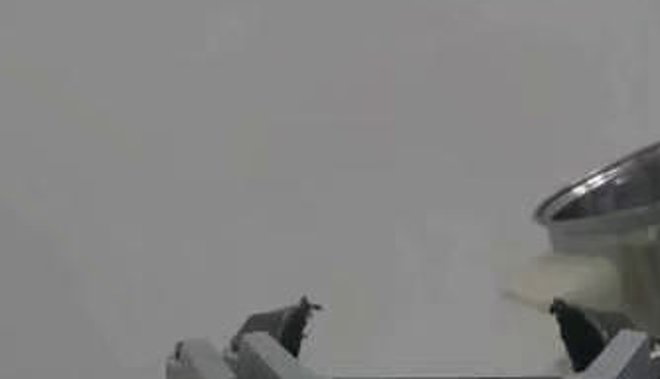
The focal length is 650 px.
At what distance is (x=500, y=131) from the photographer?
0.637 meters

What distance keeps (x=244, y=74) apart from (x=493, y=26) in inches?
9.74

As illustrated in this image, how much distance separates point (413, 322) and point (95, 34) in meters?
0.399

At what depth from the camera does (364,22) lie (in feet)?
1.997

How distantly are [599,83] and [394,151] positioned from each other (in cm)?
23.2

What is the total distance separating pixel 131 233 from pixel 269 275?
131mm

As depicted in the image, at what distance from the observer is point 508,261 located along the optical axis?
25.56 inches

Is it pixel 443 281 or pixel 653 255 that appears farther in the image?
pixel 443 281

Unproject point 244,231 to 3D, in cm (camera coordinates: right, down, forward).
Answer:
(-7.9, 3.9, 62.5)

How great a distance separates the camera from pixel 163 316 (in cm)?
62.7

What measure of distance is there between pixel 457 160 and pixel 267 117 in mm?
188

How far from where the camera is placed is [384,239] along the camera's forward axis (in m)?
0.636

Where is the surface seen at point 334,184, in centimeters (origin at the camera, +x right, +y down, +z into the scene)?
(0.6, -0.5, 62.6)

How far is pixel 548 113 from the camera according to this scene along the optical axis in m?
0.642

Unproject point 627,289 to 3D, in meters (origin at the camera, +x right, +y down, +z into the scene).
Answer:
(0.146, 0.049, 0.306)

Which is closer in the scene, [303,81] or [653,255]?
[653,255]

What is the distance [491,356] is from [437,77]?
288 millimetres

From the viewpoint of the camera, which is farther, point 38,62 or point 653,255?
point 38,62

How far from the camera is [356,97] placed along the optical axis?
617 millimetres

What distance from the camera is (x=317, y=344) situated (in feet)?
2.102

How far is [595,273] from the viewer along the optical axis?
0.322 metres
